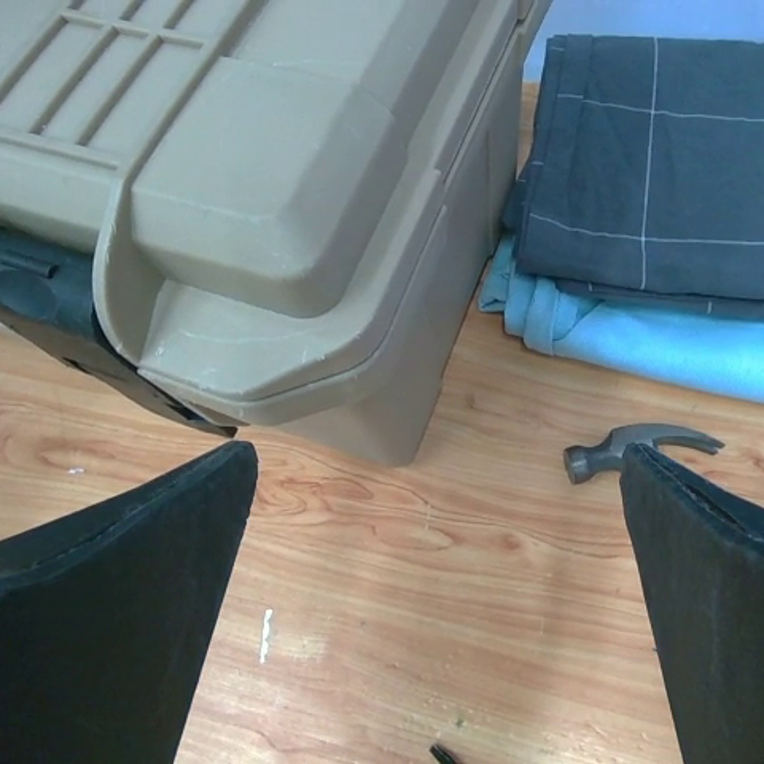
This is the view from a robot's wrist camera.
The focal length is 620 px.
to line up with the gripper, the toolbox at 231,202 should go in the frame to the right.
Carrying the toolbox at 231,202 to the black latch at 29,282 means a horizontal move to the left in the frame.
